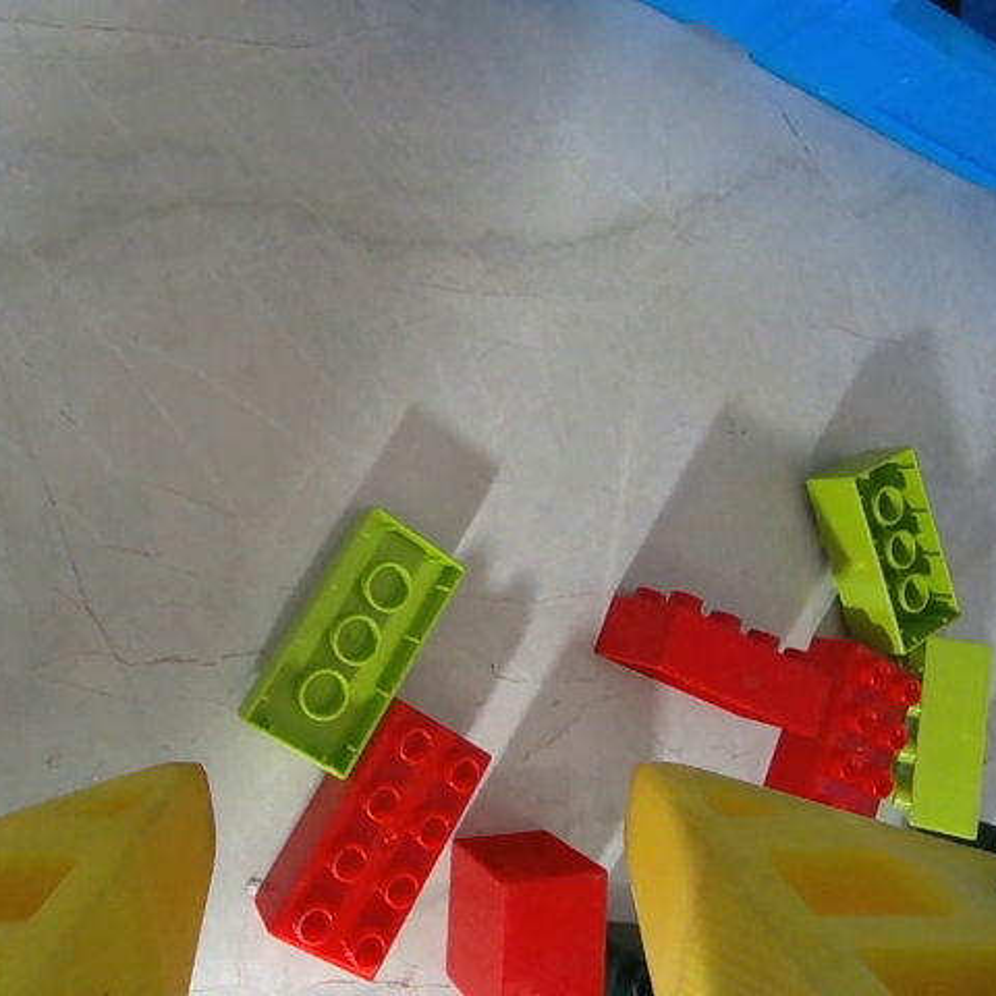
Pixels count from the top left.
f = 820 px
**Question:** What is the maximum extent of the lime green lego near column 324, row 694 in inches?
**Answer:** 2.5 in

**Question:** What is the maximum extent of the red lego near column 343, row 887 in inches?
**Answer:** 2.4 in

**Question:** How far away from the viewer does the red lego near column 343, row 887 sit in inches?
**Answer:** 7.8 in

